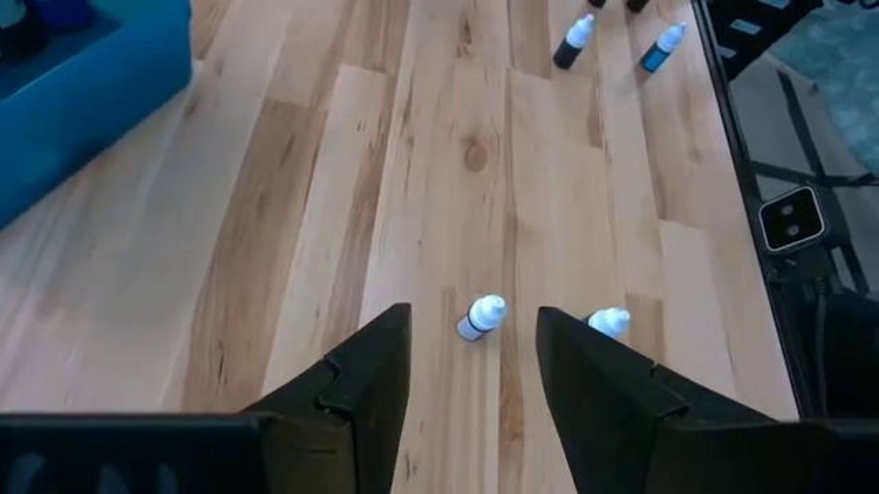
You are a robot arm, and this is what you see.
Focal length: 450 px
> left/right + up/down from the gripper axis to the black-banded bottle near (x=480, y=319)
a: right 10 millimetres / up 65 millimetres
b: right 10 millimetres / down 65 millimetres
b
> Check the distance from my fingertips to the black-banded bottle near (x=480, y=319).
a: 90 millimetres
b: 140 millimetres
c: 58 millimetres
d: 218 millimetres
b
